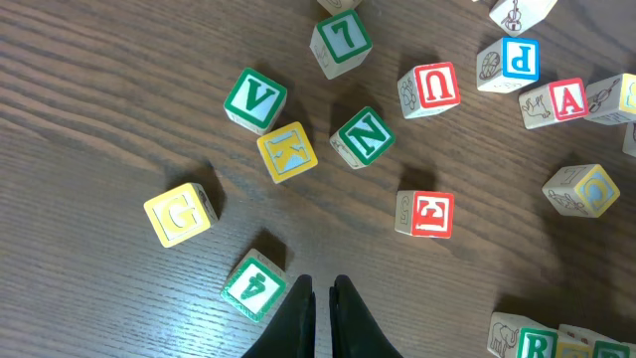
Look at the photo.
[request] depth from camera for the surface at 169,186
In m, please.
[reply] about 0.219m
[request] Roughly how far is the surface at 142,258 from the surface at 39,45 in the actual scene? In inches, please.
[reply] about 6.1in
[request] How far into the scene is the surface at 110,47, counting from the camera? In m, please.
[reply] about 0.218m
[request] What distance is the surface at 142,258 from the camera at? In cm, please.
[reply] about 21.4cm
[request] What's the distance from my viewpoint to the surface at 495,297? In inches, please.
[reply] about 9.9in
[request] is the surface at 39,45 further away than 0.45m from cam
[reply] no
